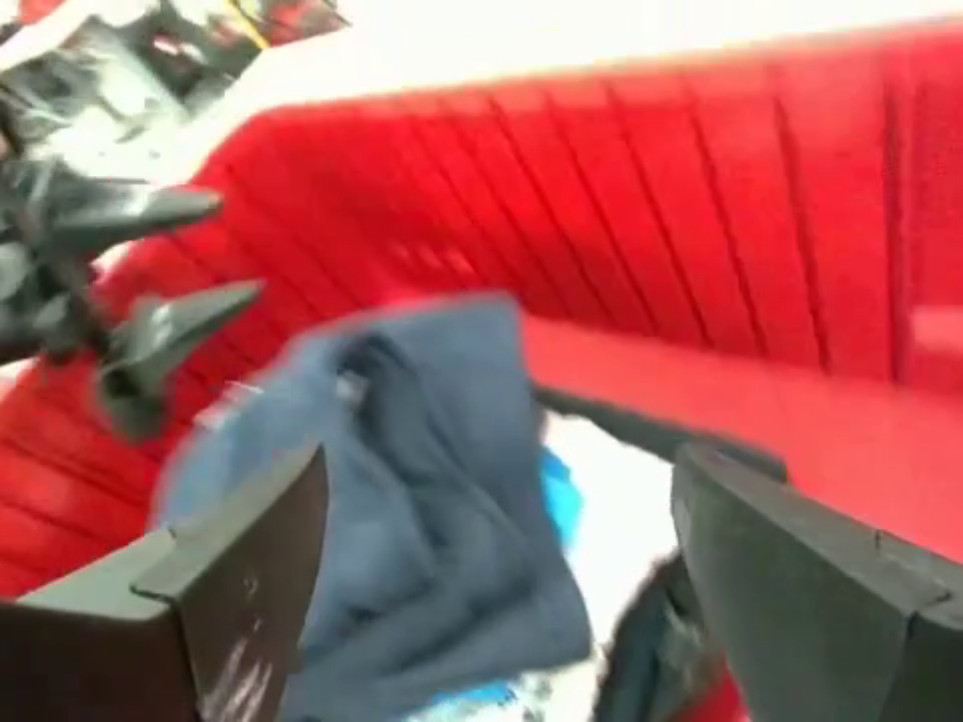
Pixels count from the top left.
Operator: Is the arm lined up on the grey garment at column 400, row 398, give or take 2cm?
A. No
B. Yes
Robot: A
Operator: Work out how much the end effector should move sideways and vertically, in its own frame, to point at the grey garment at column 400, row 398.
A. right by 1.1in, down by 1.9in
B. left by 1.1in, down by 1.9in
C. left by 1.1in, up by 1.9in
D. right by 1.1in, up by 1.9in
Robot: B
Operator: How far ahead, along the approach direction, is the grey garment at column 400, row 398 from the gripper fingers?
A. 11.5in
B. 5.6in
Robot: B
